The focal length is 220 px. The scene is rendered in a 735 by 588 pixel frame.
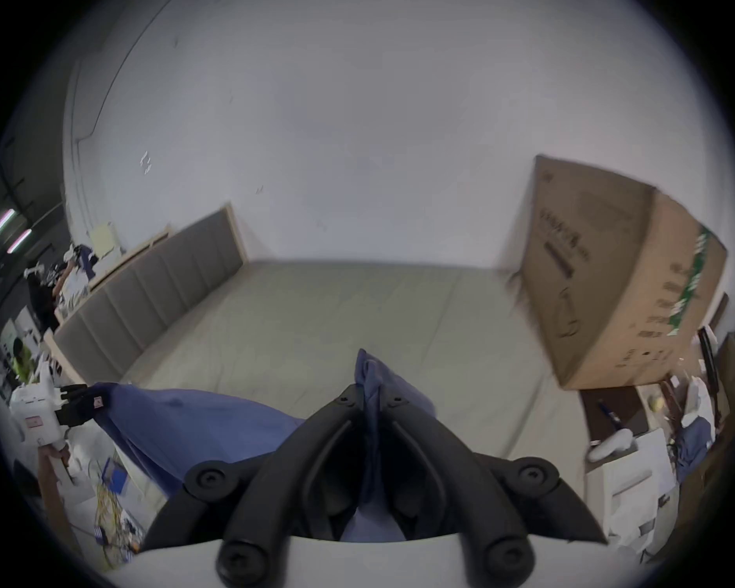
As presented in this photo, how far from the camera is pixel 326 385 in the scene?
0.52 m

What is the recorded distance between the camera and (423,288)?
0.82 m

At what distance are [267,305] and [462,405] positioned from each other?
0.77m

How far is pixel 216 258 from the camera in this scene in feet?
3.41

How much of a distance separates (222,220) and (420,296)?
1128mm

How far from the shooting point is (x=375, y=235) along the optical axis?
38.50 inches

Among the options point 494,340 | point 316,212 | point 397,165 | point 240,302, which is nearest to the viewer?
point 494,340

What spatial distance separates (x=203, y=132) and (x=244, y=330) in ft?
4.07

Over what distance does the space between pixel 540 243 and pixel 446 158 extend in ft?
1.52

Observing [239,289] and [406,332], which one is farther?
[239,289]

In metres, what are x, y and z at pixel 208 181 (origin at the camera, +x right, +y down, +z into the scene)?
(-1.004, -0.709, 1.054)

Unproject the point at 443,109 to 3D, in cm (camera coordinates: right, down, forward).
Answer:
(27.3, -67.1, 59.4)

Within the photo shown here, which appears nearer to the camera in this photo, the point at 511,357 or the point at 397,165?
the point at 511,357

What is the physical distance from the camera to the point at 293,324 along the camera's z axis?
73.0cm

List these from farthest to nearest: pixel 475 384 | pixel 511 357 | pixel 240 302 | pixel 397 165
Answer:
1. pixel 240 302
2. pixel 397 165
3. pixel 511 357
4. pixel 475 384

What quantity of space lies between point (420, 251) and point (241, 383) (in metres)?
0.85

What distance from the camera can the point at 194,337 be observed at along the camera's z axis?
711 mm

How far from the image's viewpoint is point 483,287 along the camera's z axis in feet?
2.58

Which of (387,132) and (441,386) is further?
(387,132)

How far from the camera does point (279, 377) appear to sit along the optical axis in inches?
21.51

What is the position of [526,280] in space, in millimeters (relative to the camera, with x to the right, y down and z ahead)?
(639, -56, 748)

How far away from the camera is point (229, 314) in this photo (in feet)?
2.70

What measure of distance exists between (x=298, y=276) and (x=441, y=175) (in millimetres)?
767
